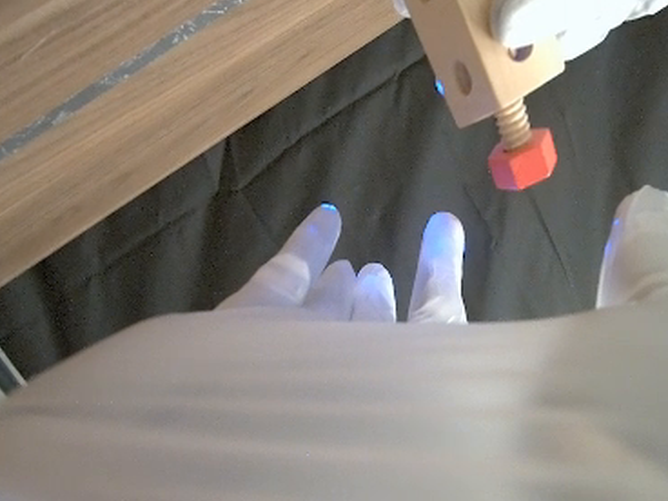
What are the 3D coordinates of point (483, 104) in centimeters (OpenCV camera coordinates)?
(5.0, -4.4, 12.9)

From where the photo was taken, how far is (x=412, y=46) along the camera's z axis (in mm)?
602

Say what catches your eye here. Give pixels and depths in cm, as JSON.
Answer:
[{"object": "red-headed screw", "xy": [520, 153], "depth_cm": 13.3}]

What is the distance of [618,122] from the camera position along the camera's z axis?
2.030 feet

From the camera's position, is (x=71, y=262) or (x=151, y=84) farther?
(x=71, y=262)

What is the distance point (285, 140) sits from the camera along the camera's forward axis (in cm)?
60.4

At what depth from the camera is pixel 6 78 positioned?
11.32 inches

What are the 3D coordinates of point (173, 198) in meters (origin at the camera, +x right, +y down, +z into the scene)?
(-0.211, -0.063, 0.605)

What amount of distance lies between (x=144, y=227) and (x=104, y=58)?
0.32 metres

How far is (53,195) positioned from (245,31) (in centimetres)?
24.1

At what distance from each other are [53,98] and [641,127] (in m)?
0.78

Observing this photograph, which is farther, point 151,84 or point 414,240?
point 414,240

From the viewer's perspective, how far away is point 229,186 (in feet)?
2.00

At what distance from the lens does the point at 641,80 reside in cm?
61.8

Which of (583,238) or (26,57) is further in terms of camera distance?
(583,238)

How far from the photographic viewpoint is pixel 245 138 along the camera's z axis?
1.979 ft

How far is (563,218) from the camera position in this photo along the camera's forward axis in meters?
0.62

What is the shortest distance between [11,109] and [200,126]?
0.21 metres
